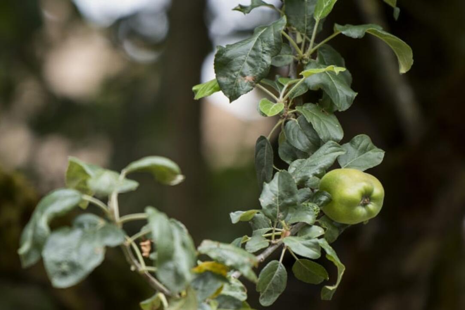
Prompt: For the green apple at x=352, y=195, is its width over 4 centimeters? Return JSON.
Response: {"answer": true}

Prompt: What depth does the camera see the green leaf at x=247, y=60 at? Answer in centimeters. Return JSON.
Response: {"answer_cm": 81.7}

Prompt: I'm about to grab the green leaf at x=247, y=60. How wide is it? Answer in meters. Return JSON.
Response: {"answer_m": 0.042}

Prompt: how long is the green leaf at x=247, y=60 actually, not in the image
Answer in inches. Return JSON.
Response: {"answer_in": 3.3}

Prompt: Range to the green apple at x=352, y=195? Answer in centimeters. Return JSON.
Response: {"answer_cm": 78.8}

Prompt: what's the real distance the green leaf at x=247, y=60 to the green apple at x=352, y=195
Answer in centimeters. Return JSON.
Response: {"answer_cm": 14.8}

